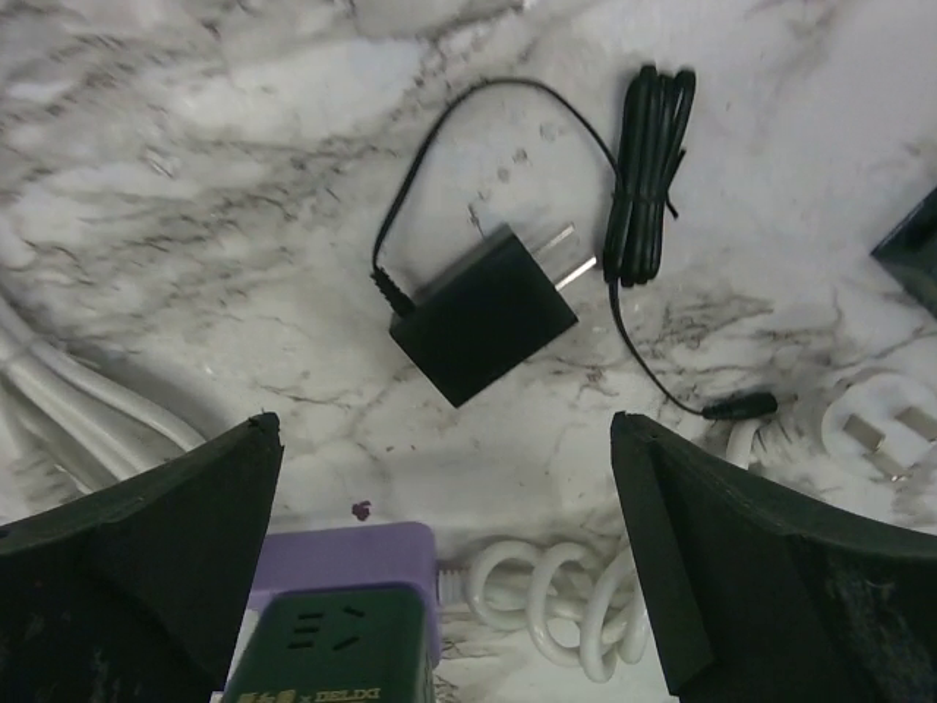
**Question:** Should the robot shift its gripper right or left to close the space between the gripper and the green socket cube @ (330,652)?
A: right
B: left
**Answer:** B

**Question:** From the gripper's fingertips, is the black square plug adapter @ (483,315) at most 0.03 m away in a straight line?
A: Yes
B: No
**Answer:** B

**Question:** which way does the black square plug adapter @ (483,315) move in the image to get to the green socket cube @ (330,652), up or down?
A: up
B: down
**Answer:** B

